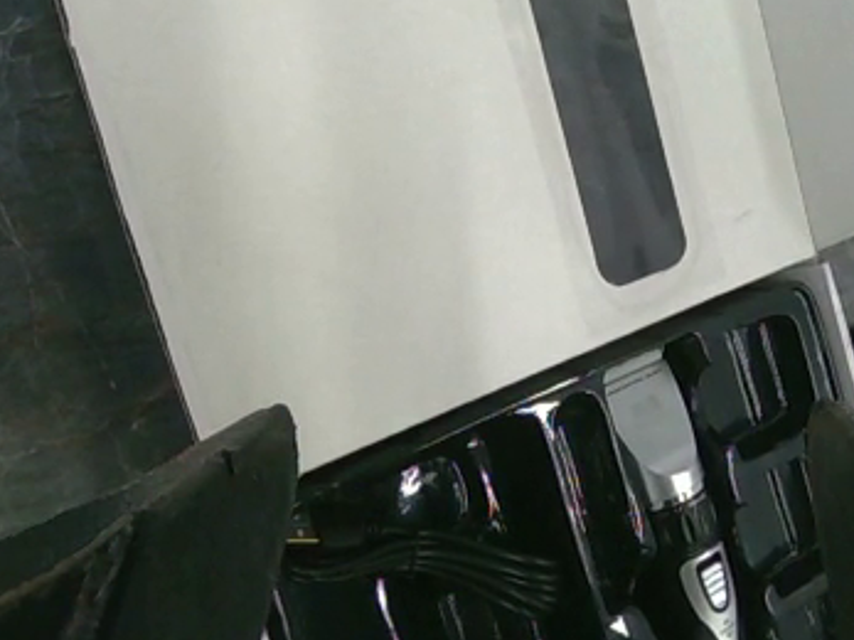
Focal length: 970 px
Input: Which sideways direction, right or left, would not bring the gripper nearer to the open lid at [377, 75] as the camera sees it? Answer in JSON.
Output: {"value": "right"}
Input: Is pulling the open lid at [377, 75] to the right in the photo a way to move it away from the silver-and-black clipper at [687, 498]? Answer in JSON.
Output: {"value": "no"}
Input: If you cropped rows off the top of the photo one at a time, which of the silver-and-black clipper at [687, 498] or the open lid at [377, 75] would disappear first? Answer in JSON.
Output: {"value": "the open lid"}
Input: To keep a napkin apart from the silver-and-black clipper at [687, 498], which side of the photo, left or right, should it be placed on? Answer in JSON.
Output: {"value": "left"}
